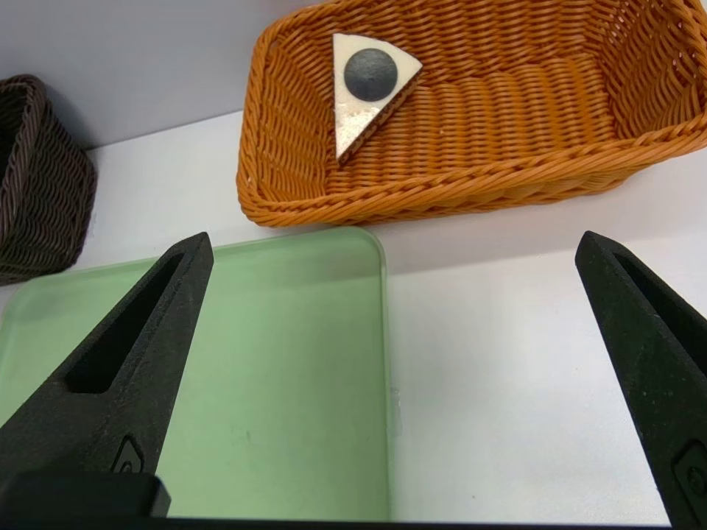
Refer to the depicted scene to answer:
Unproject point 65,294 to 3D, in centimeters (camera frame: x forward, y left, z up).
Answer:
(46.0, 28.0, -2.9)

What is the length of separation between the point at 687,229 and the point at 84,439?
1.190 feet

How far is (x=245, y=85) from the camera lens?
465 millimetres

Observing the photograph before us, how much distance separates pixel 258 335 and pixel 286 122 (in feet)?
0.56

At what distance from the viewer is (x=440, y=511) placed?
28.8 centimetres

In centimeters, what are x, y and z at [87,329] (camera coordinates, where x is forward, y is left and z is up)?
(43.5, 24.5, -5.9)

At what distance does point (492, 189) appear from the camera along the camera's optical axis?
0.28 m

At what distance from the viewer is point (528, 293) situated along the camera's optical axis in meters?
0.33

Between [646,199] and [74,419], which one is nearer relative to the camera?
[74,419]

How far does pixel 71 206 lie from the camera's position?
18.52 inches

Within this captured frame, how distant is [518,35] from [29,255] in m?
0.46

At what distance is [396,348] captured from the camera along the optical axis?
0.34 meters

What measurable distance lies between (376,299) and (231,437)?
147mm

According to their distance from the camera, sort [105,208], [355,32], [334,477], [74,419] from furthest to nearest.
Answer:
1. [105,208]
2. [355,32]
3. [334,477]
4. [74,419]

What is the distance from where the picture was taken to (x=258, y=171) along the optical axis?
0.34 metres

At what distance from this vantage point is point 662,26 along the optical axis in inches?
11.66

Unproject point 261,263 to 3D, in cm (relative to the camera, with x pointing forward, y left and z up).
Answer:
(40.3, 7.8, 0.1)

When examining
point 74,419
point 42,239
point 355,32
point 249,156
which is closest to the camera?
point 74,419

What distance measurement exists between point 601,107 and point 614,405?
217 mm

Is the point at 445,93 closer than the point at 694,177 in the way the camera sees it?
No

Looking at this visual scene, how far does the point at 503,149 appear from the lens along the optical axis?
0.37m

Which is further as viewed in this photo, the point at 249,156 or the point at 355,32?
the point at 355,32

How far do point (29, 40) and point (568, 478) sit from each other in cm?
53.7
